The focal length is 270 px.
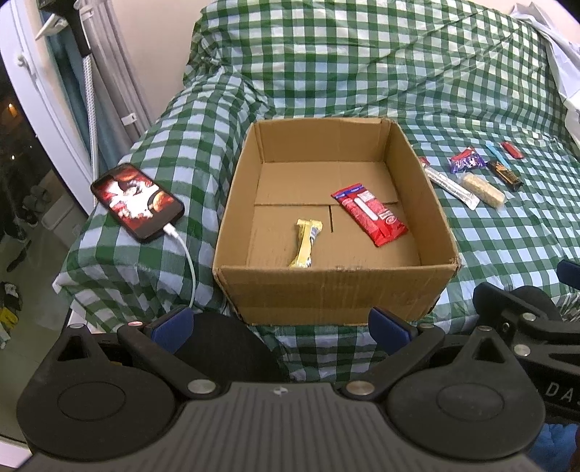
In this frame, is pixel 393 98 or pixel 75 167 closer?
pixel 393 98

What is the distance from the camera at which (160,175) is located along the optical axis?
35.4cm

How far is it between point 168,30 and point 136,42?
0.143 m

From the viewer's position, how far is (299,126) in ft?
1.577

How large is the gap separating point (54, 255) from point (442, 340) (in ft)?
4.655

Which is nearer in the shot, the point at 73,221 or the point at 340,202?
the point at 340,202

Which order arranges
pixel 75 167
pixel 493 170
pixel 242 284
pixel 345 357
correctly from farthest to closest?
pixel 75 167, pixel 493 170, pixel 345 357, pixel 242 284

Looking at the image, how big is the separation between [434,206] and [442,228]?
0.037 metres

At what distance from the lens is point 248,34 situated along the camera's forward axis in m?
0.575

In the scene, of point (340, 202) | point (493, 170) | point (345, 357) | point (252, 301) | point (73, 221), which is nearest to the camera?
point (252, 301)

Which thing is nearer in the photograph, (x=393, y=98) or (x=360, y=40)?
(x=360, y=40)

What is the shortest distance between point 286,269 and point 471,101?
81.9 centimetres

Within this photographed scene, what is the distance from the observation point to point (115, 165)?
754 millimetres

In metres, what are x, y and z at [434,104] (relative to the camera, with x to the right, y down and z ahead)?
(0.453, -0.412, 0.634)

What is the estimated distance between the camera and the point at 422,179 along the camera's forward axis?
13.59 inches

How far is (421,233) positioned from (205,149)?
0.370 m

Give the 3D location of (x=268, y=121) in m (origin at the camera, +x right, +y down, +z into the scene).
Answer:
(-0.026, -0.229, 0.477)

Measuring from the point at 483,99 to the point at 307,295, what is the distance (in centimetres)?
84.8

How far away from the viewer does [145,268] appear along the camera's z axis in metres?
0.273

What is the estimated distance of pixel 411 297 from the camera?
0.293 metres

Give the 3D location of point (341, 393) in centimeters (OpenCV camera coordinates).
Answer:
(1.4, 3.6, 5.7)

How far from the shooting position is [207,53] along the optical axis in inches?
24.85

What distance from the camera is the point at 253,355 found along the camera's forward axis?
0.338 meters
